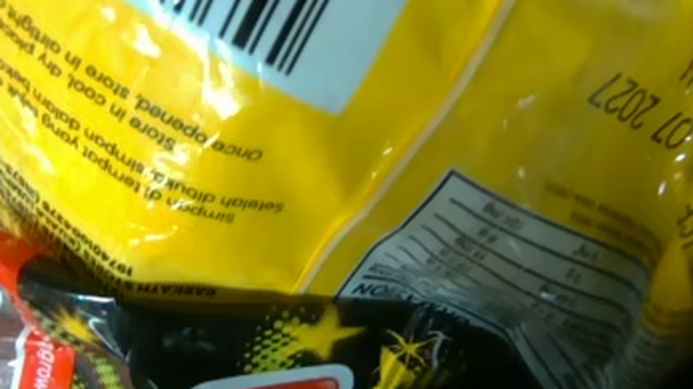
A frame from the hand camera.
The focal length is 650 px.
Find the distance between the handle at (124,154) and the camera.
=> not found
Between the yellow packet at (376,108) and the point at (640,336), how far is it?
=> ~4.4 cm
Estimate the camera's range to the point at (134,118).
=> ~6.6 cm
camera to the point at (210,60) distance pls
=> ~6.1 cm
